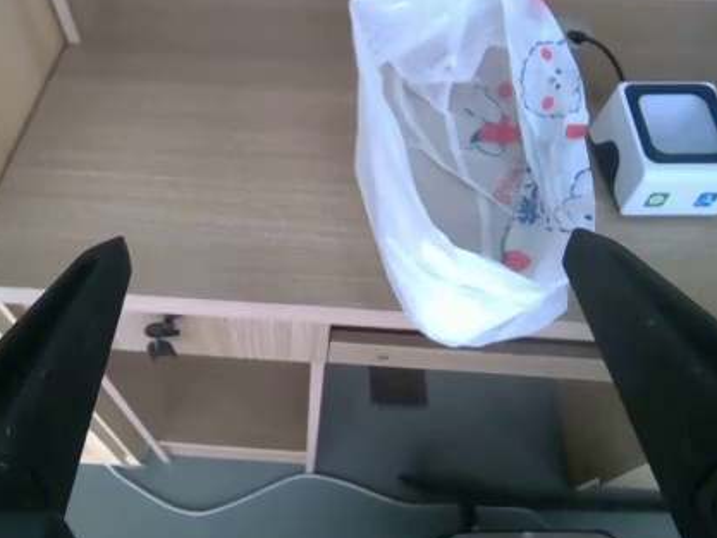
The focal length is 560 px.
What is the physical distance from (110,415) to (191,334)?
16.69 inches

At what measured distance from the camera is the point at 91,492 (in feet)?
3.378

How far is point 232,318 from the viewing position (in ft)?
1.703

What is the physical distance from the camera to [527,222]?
20.96 inches

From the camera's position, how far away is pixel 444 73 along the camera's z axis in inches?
24.66

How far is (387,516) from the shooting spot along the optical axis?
3.509ft

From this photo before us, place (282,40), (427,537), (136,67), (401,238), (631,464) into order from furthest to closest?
(427,537)
(631,464)
(282,40)
(136,67)
(401,238)

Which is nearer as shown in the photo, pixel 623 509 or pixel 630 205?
pixel 630 205

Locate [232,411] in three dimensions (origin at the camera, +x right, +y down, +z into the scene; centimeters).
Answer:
(-23.0, 26.2, 101.7)

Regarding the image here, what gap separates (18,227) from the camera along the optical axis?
48.2 centimetres

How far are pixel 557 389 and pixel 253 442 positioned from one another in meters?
0.652

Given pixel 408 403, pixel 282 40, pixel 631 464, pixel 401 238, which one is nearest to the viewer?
pixel 401 238

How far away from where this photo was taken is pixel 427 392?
1213mm

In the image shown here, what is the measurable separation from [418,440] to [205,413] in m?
0.428

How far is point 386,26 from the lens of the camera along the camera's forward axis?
1.846 ft

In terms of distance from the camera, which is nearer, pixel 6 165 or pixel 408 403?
pixel 6 165

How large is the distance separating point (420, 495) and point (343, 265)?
0.750m

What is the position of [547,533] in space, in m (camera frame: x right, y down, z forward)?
(0.339, 0.482, 1.075)

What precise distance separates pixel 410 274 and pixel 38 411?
36.0 centimetres

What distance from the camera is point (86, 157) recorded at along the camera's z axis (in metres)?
0.536

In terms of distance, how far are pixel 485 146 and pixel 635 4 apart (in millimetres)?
353

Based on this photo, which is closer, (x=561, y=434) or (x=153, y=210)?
(x=153, y=210)

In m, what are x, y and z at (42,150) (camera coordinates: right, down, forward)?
(-0.314, -0.118, 0.534)
